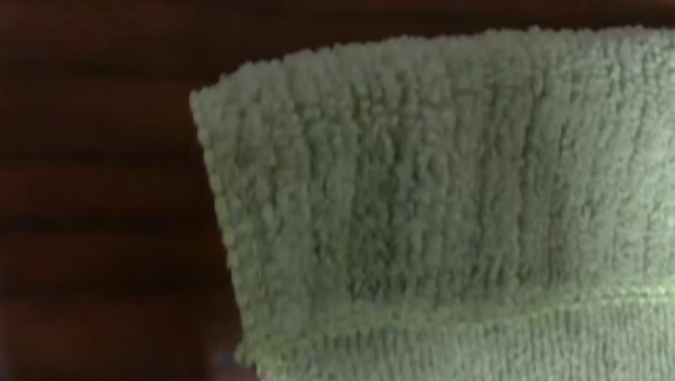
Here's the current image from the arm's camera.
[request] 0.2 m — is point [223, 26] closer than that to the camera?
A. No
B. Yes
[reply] B.
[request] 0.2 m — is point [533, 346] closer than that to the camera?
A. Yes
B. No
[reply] A.
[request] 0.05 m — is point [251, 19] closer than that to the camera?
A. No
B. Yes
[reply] A.
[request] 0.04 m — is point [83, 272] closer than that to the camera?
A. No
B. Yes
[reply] A.
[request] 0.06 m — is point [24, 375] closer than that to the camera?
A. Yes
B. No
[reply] B.
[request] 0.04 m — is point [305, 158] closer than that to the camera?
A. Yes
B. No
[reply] B.
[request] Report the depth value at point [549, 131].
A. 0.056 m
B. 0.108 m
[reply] B.
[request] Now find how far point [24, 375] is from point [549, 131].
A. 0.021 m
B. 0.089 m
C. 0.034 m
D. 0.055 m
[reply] B.
